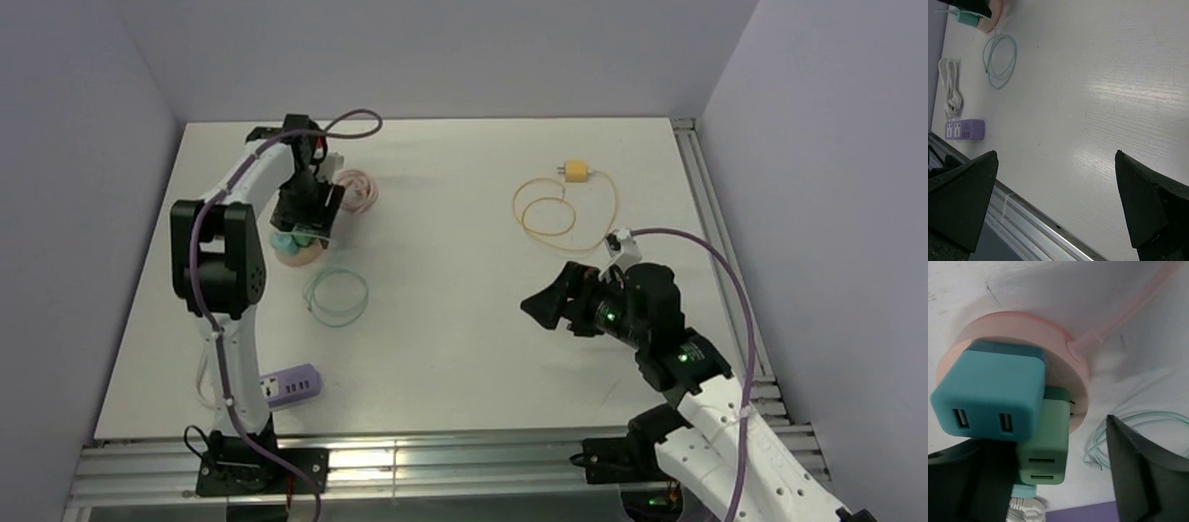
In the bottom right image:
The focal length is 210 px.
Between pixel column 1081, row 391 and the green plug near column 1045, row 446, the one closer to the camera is the green plug near column 1045, row 446.
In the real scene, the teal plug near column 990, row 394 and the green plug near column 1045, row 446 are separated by 35 mm, point to point.
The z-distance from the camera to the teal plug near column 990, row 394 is 82 mm.
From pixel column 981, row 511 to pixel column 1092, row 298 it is 118 mm.
